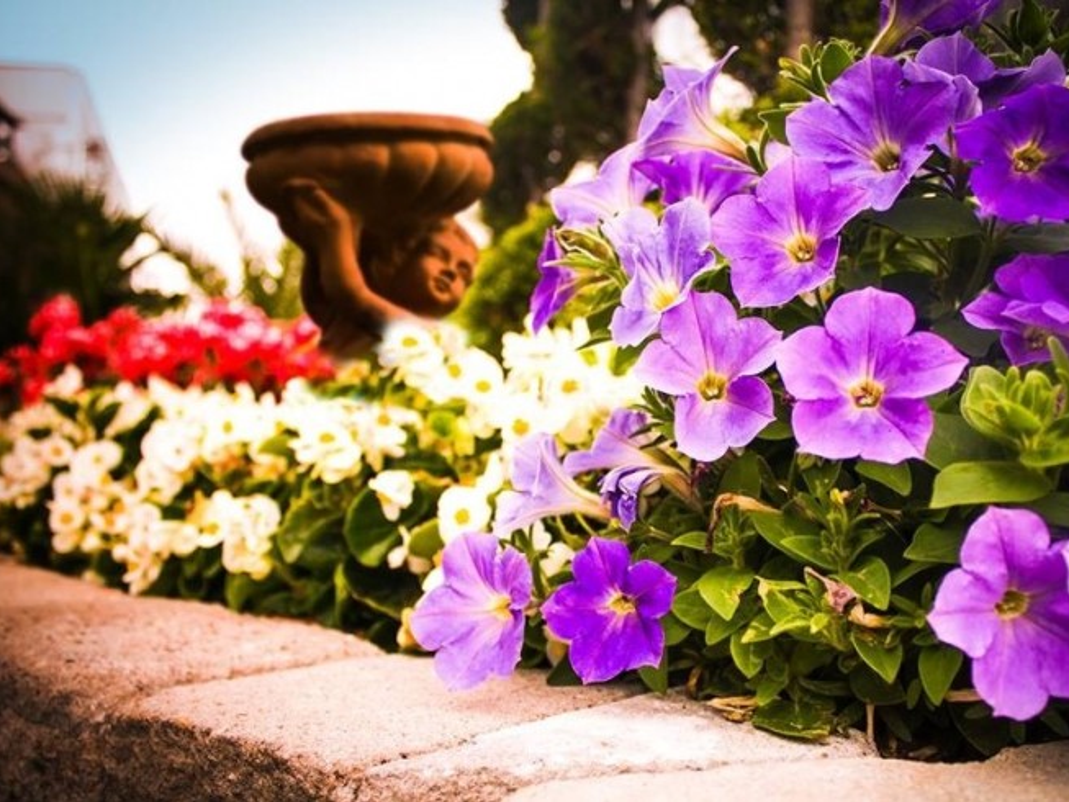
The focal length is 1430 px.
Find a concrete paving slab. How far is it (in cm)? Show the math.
Pixel: (364, 711)
Endpoints: (133, 711), (634, 691)
Span in the image = √((634 - 133)² + (711 - 691)²) = 501 px
Actual span ≈ 22.7 cm
Distance = focal length · actual span / span in the image = 1430 · 22.7 / 501 = 64.8 cm
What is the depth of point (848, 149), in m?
0.571
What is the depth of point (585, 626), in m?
0.599
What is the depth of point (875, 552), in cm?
58.7
